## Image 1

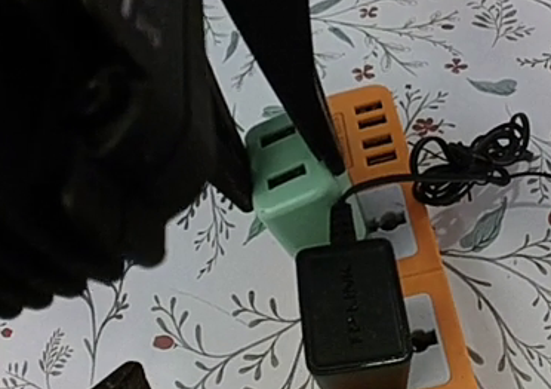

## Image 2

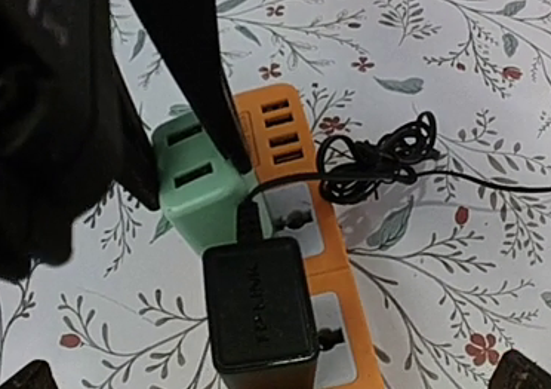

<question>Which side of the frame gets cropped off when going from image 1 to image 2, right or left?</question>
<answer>left</answer>
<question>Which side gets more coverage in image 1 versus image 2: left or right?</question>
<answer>left</answer>
